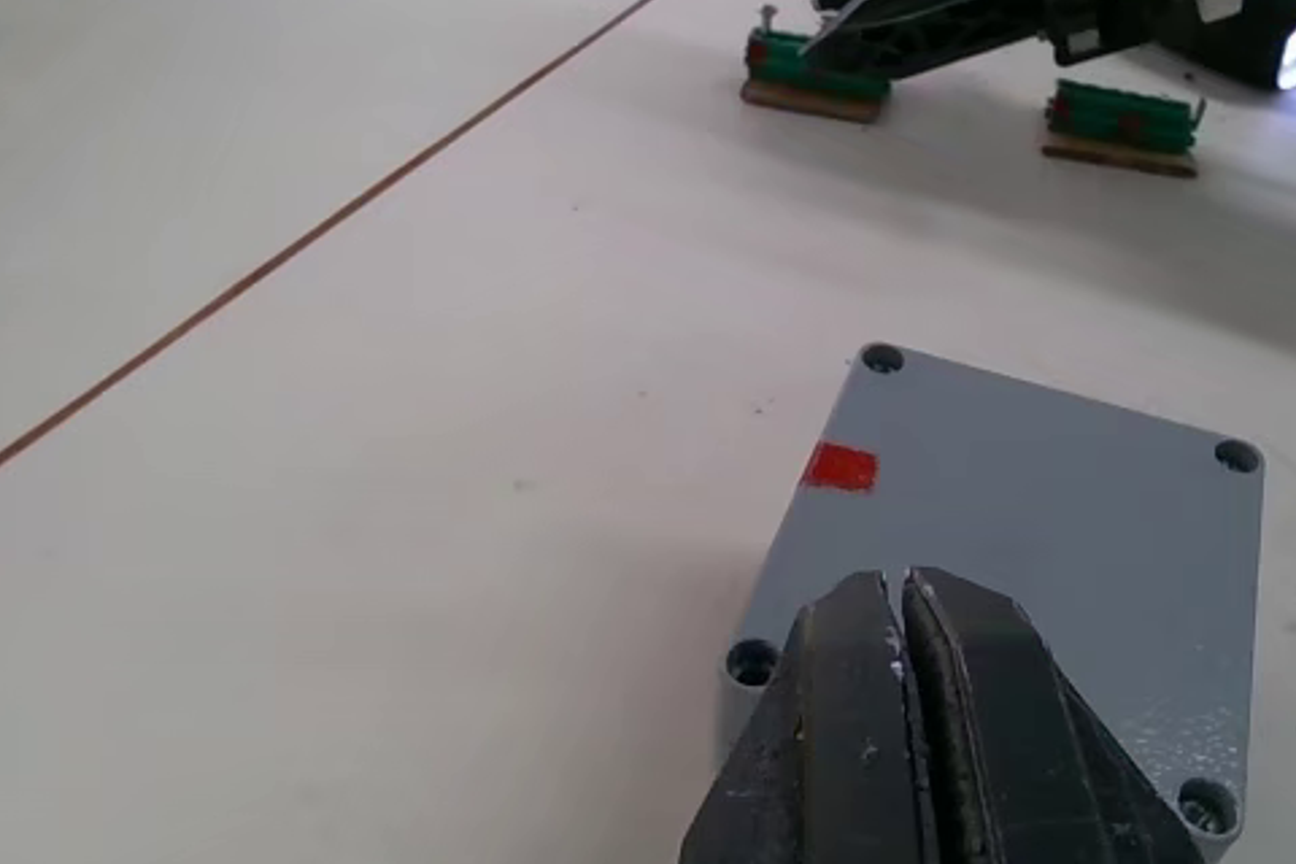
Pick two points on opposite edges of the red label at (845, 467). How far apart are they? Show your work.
Real size ≈ 1.1 cm
Edge pixels: (809, 464), (877, 471)
Size in the image = √((877 - 809)² + (471 - 464)²) = 68 px
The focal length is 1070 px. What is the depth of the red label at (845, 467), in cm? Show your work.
Distance from the camera = focal length · real size / size in the image = 1070 · 1.1 / 68 = 17.3 cm
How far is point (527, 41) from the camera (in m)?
0.350
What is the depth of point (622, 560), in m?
0.219
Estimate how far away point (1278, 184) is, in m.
0.335
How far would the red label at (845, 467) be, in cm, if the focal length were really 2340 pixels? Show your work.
Distance from the camera = focal length · real size / size in the image = 2340 · 1.1 / 68 = 37.9 cm
